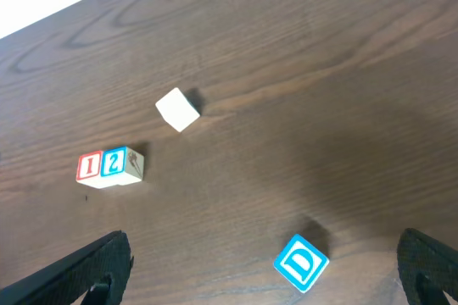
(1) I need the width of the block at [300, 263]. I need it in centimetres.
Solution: 3.0 centimetres
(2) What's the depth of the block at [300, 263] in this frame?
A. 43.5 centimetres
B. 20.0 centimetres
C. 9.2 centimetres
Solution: B.
